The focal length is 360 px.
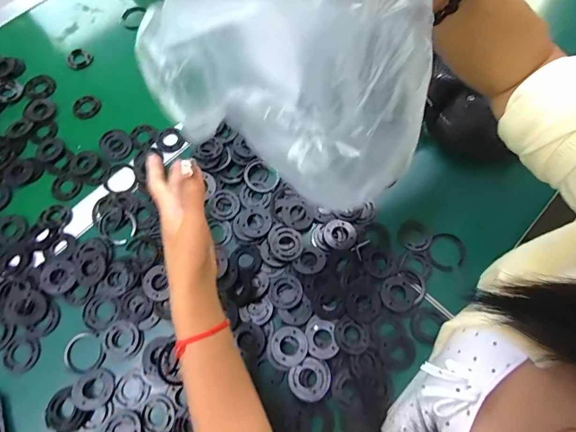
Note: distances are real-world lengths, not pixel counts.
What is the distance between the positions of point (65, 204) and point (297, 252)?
0.342 meters

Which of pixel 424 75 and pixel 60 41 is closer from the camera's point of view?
pixel 424 75

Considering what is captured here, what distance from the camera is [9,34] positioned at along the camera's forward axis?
2.136 feet

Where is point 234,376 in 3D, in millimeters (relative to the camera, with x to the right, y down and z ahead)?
(-51, 154, 345)

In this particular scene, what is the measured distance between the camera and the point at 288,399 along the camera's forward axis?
43.0 centimetres

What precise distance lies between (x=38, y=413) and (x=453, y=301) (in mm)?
534

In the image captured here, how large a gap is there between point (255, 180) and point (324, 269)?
16.0 centimetres

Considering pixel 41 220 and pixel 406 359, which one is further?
pixel 41 220

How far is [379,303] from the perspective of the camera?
45.6cm

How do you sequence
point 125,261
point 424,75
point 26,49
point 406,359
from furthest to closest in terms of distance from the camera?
point 26,49, point 125,261, point 406,359, point 424,75

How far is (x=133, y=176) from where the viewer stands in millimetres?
532

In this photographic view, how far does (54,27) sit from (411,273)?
2.428 feet

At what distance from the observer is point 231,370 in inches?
13.59

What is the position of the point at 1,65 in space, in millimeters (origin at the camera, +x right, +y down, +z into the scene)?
(-489, -257, 613)

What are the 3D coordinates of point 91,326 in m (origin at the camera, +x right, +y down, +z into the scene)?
(-0.250, 0.140, 0.457)

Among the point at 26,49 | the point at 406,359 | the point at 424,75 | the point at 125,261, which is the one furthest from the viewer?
the point at 26,49

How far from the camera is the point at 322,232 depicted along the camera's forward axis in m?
0.490

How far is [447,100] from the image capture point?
51.3 cm

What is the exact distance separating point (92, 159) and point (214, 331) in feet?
1.160

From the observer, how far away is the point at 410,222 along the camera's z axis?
51.1 cm

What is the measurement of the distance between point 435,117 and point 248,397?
44.7cm

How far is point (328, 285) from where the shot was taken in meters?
0.460

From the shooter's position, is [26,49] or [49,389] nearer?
[49,389]
